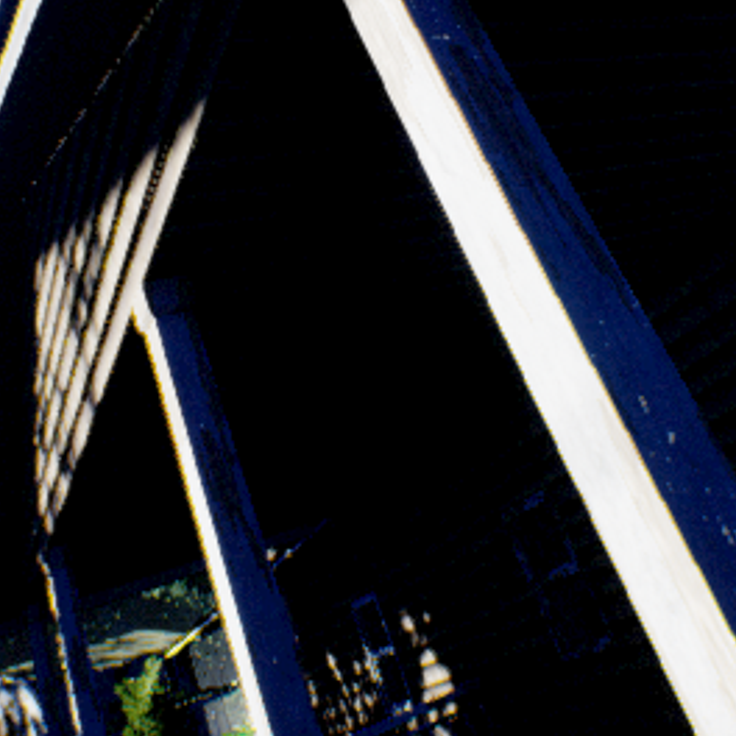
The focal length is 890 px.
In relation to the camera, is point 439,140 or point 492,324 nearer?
point 439,140

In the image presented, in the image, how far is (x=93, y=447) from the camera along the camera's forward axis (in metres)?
6.19

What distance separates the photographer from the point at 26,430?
27.8 feet

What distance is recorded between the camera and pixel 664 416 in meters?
1.71

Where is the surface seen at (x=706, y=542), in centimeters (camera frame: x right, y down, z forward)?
(57, 27, 163)

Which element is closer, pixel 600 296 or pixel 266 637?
pixel 600 296

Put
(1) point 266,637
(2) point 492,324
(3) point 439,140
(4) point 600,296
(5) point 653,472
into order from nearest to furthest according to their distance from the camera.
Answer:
(5) point 653,472 → (4) point 600,296 → (3) point 439,140 → (1) point 266,637 → (2) point 492,324

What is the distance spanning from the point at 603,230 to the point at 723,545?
4606mm

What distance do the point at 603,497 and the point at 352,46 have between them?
1.94m

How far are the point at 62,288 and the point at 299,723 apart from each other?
3.39 metres

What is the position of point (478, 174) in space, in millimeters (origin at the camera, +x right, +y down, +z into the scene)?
(230, -416, 1839)

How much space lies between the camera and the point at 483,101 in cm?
189

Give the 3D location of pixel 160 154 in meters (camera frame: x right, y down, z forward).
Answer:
(-0.88, -0.92, 3.65)

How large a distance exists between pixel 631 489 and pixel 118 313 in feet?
11.7

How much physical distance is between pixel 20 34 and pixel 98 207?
1.56m

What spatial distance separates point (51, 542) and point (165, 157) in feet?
18.1

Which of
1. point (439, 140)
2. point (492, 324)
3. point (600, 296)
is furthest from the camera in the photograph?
point (492, 324)

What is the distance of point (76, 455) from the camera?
6.40 metres

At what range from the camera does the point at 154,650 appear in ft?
199

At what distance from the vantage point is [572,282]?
69.3 inches

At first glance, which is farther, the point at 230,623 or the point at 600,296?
the point at 230,623

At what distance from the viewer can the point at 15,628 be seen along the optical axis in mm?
10921

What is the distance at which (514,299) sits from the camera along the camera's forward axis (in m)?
1.84
